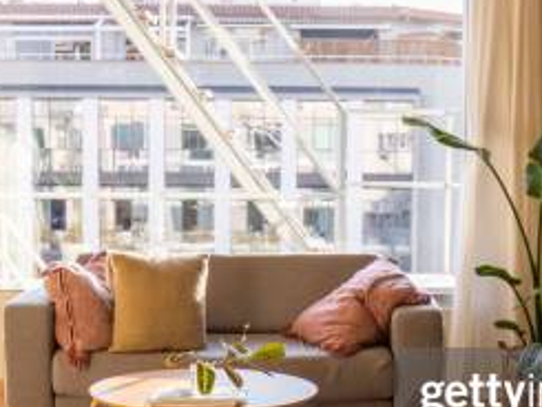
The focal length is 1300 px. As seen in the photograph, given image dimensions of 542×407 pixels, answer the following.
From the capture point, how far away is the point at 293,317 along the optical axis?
590 centimetres

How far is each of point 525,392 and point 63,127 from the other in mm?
2601

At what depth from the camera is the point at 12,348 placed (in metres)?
5.39

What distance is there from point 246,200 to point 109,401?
7.30 ft

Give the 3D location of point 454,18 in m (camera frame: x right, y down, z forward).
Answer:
(0.90, -0.90, 6.44)

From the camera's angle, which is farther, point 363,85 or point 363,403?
point 363,85

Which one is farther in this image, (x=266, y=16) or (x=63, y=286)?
(x=266, y=16)

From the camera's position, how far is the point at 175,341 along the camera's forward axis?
17.8ft

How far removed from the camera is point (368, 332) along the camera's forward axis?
541 cm

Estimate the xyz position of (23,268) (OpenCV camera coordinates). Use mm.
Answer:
(-1241, 327, 6524)

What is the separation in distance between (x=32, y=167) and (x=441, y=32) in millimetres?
2132

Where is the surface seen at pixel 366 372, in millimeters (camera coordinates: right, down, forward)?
(389, 692, 5302)

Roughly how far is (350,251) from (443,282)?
1.61ft

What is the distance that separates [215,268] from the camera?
597cm

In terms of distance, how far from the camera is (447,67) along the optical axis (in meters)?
6.45

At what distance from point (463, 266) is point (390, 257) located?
50 centimetres

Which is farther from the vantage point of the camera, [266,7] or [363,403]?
[266,7]

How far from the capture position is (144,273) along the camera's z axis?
5.50 metres

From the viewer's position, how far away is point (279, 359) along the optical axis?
4.88 metres

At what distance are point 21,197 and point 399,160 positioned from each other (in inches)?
74.5

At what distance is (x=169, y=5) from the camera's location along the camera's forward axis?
6415 mm
